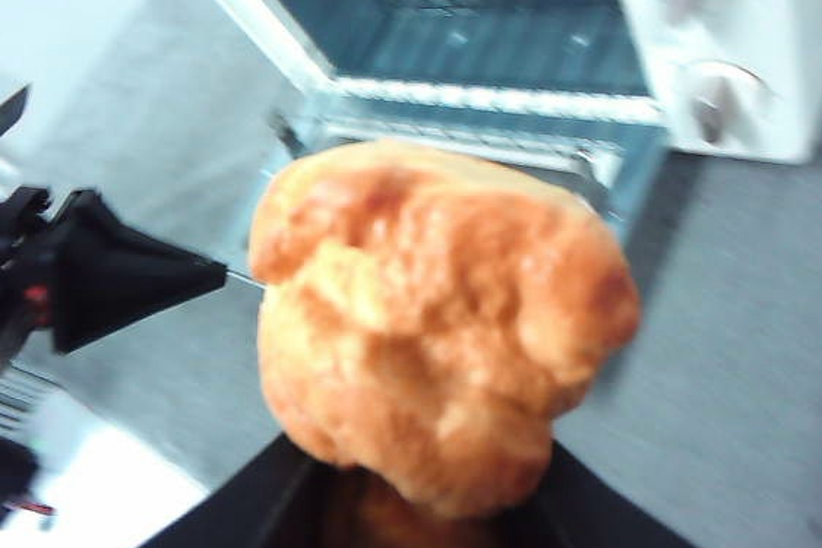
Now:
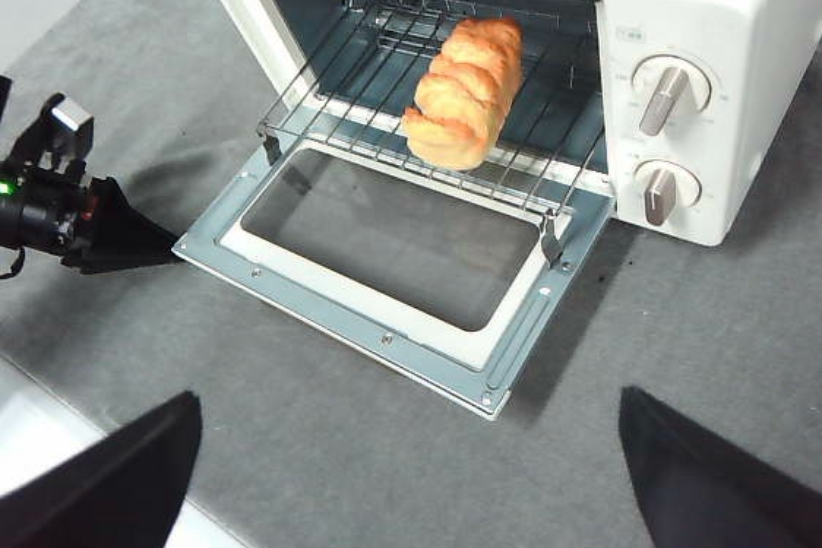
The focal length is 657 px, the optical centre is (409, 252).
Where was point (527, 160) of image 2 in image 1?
[557, 101]
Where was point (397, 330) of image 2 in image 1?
hidden
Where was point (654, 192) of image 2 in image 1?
[706, 103]
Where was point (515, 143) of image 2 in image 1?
[539, 85]
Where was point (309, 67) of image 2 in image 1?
[318, 48]
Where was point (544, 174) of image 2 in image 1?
[580, 115]
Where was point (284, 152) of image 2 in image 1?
[307, 143]
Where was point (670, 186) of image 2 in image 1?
[726, 93]
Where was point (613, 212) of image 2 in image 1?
[668, 142]
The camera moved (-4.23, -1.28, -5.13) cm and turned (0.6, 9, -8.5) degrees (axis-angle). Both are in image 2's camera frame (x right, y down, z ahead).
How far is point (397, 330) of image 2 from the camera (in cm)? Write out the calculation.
Match in image 1: hidden, so can't triangulate
Estimated depth ≈ 43.0 cm
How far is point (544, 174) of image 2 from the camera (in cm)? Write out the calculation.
Match in image 1: (580, 115)
Lens distortion: small
Corrected for the turn = (580, 115) rotated by (-0.6, -9, 8.5) degrees = (491, 145)
Parallax in x = 491 − 544 = -53 px
Pixels from centre = 491 − 409 = 82 px
Depth = (focal length × move right − pixels from centre × move ahead) ÷ parallax = (657 × (-4.23) − 82 × (-5.13)) ÷ (-53) = (-2779.11 − (-420.66)) ÷ (-53) = -2358.45 ÷ (-53) = 44.5 cm
